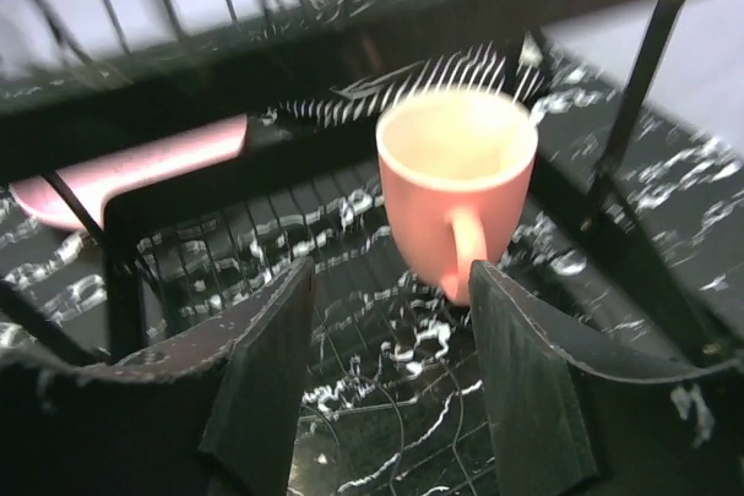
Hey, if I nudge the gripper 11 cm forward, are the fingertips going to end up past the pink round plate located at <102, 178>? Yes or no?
no
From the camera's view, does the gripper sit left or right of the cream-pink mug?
left
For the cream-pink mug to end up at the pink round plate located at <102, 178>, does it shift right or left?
left
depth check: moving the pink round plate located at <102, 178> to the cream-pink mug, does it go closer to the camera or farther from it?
closer
